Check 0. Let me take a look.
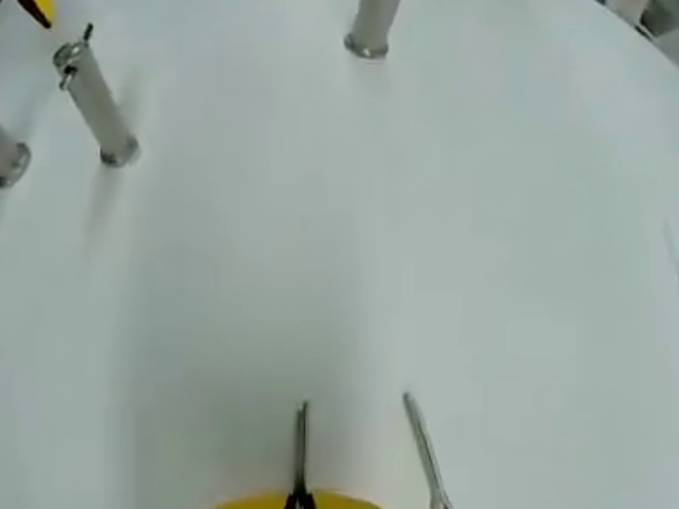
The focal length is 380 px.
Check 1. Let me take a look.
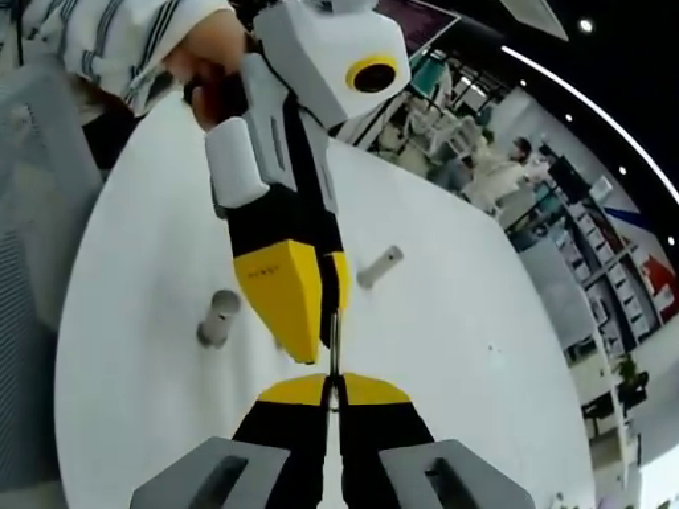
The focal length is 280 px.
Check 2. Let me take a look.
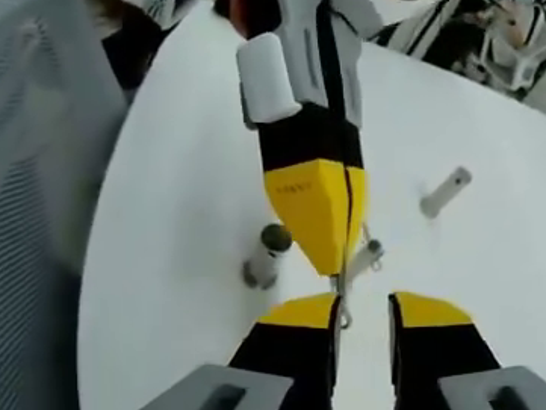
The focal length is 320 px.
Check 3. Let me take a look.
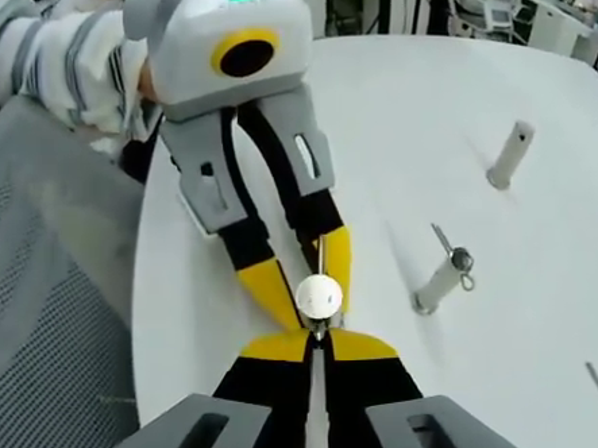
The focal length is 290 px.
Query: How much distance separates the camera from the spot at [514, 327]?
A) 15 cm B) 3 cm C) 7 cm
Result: A
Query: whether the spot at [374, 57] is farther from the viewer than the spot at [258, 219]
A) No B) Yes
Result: B
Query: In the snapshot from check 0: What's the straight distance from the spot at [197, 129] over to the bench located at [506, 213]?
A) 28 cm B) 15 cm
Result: B
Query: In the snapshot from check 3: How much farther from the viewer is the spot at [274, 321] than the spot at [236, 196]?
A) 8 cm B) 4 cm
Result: B
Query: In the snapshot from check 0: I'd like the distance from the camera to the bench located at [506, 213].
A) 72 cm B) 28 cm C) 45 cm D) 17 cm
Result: D
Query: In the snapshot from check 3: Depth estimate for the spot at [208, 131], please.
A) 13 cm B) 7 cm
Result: A
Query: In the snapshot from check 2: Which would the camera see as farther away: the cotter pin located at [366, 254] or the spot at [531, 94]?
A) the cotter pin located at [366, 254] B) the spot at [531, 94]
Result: B
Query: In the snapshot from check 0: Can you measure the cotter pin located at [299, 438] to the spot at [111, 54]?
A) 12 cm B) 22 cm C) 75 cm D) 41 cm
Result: B
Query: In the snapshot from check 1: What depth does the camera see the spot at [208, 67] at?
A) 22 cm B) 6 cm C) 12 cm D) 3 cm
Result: C
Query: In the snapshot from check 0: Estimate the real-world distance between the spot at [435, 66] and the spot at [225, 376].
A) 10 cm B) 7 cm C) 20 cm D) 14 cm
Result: C
